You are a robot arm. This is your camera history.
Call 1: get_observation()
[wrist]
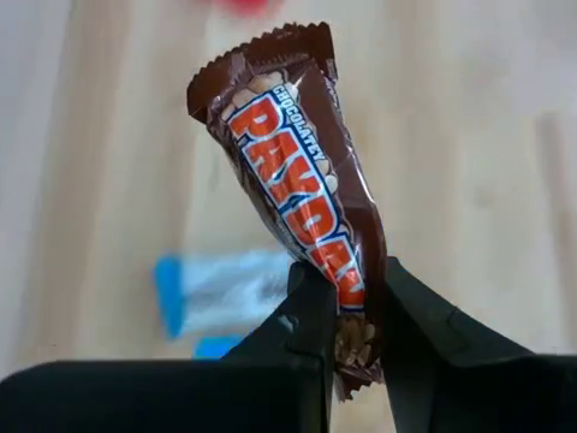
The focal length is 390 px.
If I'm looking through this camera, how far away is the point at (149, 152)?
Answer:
Relative to the camera, the point at (149, 152) sits at a depth of 19.9 cm.
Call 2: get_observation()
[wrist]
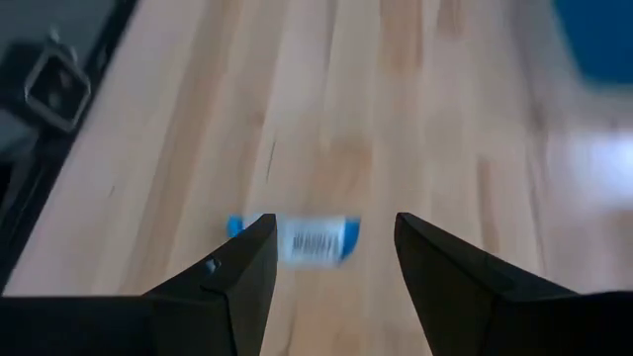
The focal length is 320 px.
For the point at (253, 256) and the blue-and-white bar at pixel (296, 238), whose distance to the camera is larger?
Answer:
Between the point at (253, 256) and the blue-and-white bar at pixel (296, 238), the one lying at greater depth is the blue-and-white bar at pixel (296, 238).
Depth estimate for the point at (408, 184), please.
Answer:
Along the camera's viewing axis, the point at (408, 184) is 25.2 cm out.
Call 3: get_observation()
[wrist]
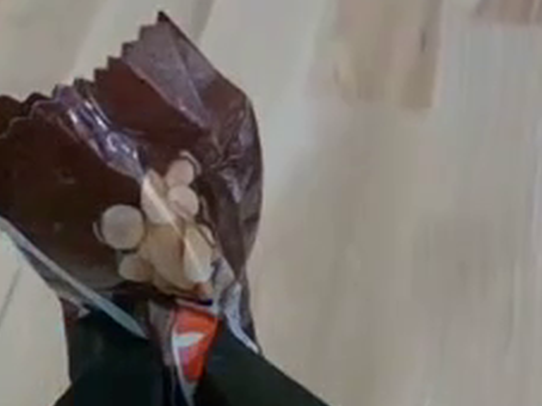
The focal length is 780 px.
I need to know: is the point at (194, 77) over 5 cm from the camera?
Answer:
Yes.
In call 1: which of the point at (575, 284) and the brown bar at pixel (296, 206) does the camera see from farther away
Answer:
Looking at the point at (575, 284) and the brown bar at pixel (296, 206), the one further back is the point at (575, 284).
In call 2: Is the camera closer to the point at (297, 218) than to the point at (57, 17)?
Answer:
Yes.
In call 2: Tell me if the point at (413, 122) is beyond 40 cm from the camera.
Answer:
No.
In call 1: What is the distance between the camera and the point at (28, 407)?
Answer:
The point at (28, 407) appears at a camera distance of 3.7 cm.
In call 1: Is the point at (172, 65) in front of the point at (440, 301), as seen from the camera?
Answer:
No.
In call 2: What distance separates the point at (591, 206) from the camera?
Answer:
From the lens, the point at (591, 206) is about 25.6 cm away.
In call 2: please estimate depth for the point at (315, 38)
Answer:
Measured from the camera, the point at (315, 38) is 30.1 cm away.
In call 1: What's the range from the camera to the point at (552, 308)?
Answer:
Looking through the camera, the point at (552, 308) is about 16.8 cm away.
